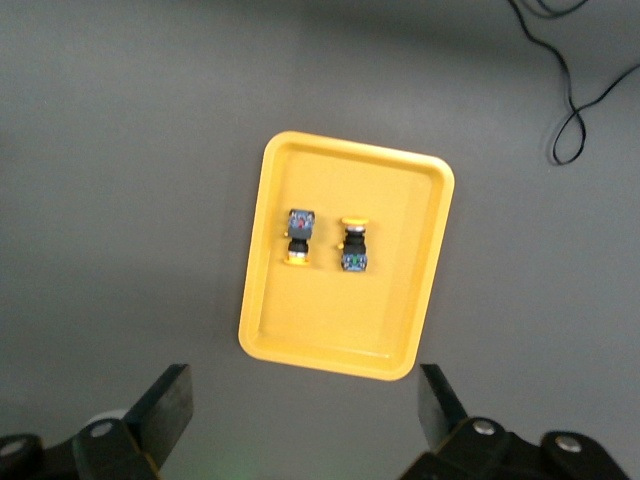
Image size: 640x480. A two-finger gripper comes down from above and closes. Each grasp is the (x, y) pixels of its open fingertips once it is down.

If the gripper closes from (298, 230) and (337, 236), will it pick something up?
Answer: No

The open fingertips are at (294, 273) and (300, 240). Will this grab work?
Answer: No

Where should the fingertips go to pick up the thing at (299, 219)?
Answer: [[279, 232], [318, 238]]

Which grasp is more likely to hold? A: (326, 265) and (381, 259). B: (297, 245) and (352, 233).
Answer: A

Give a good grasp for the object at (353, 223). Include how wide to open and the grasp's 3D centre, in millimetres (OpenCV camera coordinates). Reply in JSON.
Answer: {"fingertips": [[321, 243], [379, 239]], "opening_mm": 85, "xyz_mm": [40, 0, 566]}

